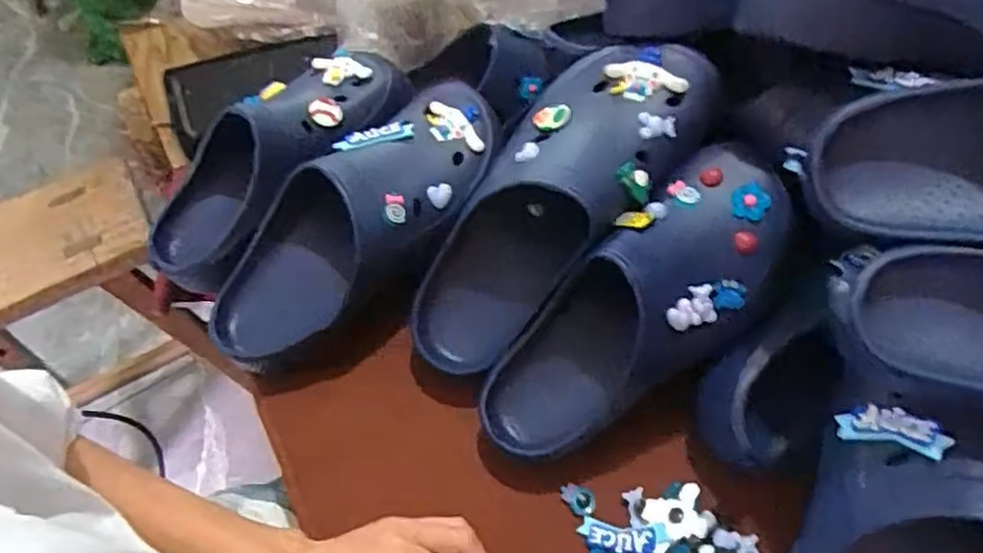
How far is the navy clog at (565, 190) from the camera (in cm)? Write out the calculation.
Edge pixels: (693, 49), (412, 344)
Actual span ≈ 30.5 cm
Span in the image = √((693 − 412)² + (344 − 49)²) = 407 px
Focal length ≈ 680 px
Depth = focal length × actual span / span in the image = 680 × 30.5 / 407 = 51.0 cm
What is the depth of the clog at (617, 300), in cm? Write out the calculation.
Edge pixels: (500, 449), (783, 183)
Actual span ≈ 26.6 cm
Span in the image = √((783 − 500)² + (449 − 183)²) = 388 px
Depth = focal length × actual span / span in the image = 680 × 26.6 / 388 = 46.6 cm
